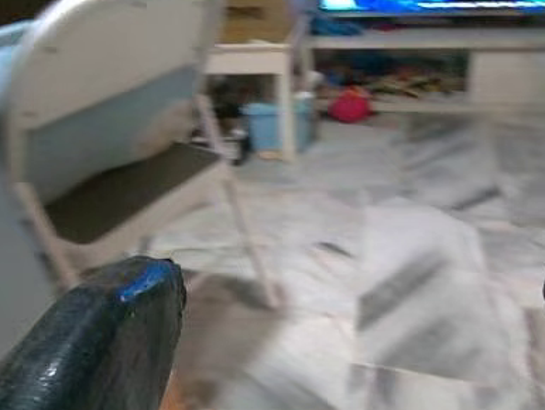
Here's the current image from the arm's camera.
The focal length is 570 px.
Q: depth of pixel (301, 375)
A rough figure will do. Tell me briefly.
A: 1.13 m, roughly.
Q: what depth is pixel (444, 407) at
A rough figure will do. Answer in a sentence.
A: It's about 1.02 m away.
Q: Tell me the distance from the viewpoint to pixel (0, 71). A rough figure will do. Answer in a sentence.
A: I'd estimate 0.75 m.
